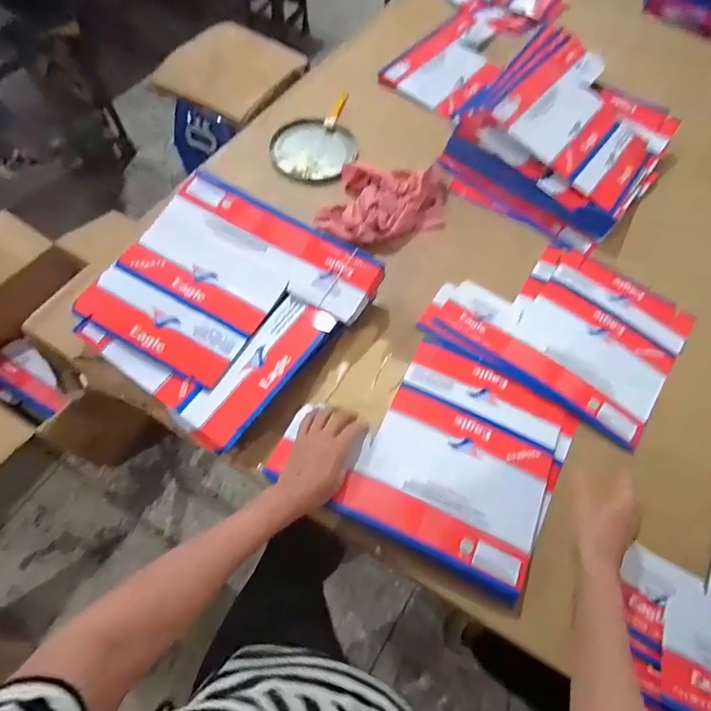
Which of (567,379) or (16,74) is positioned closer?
(567,379)

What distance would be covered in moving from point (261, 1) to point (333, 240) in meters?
1.894

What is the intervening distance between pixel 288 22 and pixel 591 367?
2.185m

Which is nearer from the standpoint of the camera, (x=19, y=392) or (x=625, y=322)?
(x=625, y=322)

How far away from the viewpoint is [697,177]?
1005 millimetres

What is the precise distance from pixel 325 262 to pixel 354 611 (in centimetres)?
90.6

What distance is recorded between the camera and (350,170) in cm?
84.0

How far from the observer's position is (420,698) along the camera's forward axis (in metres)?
1.074

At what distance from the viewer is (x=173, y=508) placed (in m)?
1.266

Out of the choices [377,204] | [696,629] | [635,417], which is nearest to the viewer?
[696,629]

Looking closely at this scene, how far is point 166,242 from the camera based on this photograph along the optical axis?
2.346 feet

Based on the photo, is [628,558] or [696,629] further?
[628,558]

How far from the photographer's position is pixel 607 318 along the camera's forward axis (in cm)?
73.0

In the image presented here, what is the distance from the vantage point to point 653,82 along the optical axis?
3.491ft

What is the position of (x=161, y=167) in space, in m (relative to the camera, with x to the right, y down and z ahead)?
(-0.698, -0.684, 1.678)

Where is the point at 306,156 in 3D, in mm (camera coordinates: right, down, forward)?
(-92, -384, 874)

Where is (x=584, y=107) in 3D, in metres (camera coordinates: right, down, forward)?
(0.433, -0.469, 0.830)

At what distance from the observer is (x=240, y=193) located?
74.1 centimetres

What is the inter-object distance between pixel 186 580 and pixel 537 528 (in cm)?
42.3

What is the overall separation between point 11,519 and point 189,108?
118.5cm

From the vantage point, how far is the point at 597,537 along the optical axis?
0.481 m

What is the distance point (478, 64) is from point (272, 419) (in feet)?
3.007

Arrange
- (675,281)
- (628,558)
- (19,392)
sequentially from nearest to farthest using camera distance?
(628,558) < (675,281) < (19,392)
